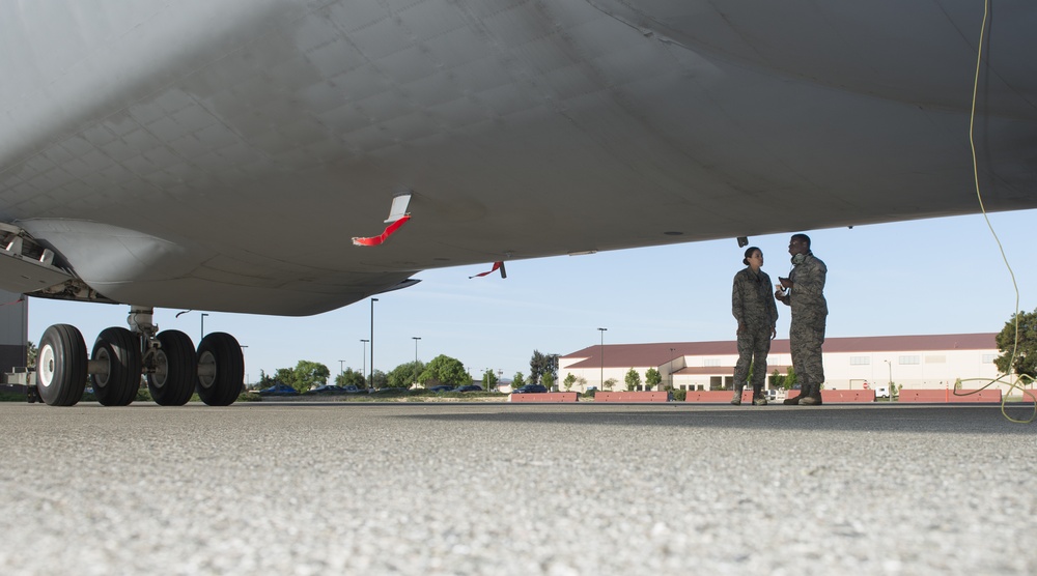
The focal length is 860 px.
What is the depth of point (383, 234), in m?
5.328
